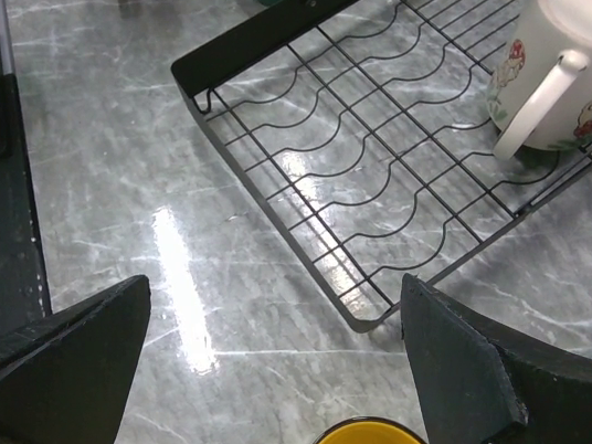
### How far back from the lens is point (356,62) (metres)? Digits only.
0.46

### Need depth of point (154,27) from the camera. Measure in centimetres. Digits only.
51

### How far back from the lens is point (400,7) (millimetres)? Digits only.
485

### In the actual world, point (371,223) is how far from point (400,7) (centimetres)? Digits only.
26

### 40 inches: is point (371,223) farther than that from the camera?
No

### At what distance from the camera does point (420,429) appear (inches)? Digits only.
13

